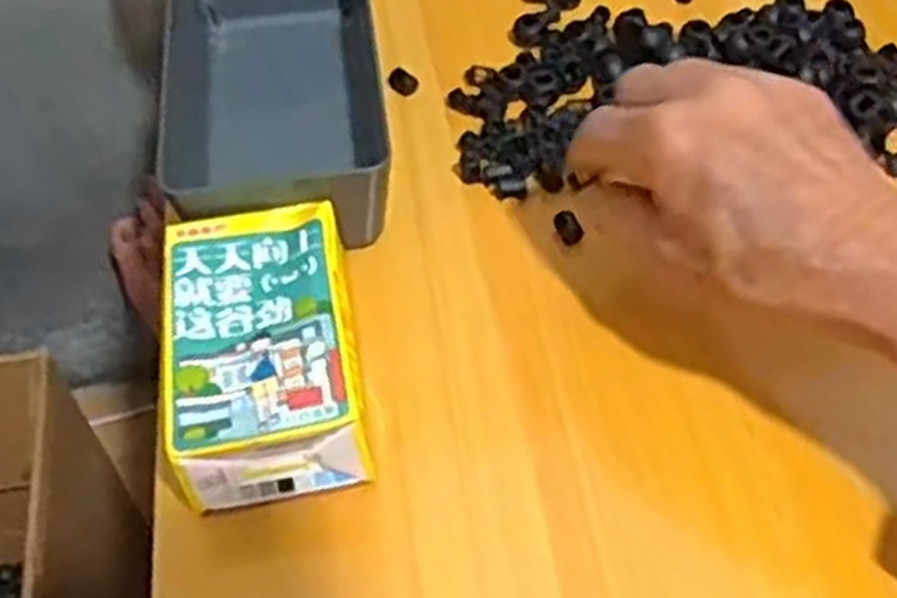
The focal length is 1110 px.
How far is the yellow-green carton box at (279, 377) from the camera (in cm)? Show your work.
Opposite edges: (265, 209), (265, 503)
Physical span ≈ 10.8 cm
Span in the image = 503 - 209 = 294 px
Distance from the camera = focal length * physical span / span in the image = 1110 * 10.8 / 294 = 40.8 cm
